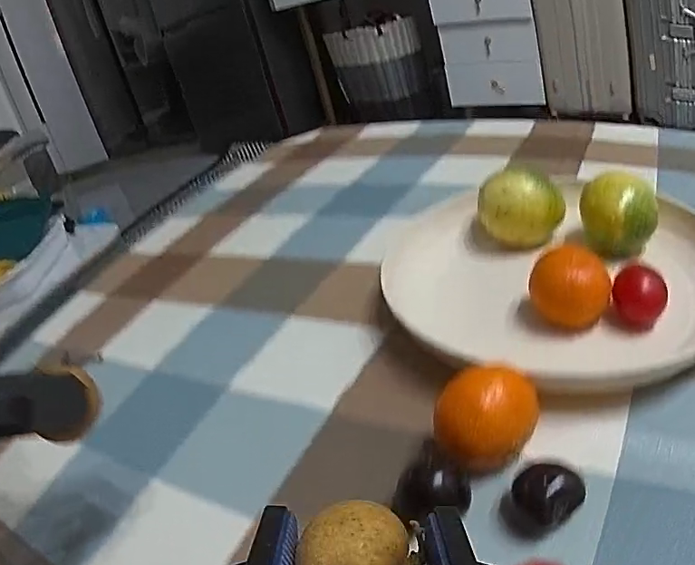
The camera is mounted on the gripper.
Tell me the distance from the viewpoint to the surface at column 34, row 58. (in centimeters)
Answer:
roughly 311.3cm
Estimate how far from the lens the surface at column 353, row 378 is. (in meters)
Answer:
roughly 0.274m
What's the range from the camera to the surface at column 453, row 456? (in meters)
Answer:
roughly 0.198m
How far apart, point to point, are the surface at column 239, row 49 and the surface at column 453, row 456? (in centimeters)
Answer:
roughly 250.8cm
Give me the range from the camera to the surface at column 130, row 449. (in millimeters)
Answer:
roughly 268mm
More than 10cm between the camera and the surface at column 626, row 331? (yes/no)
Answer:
yes
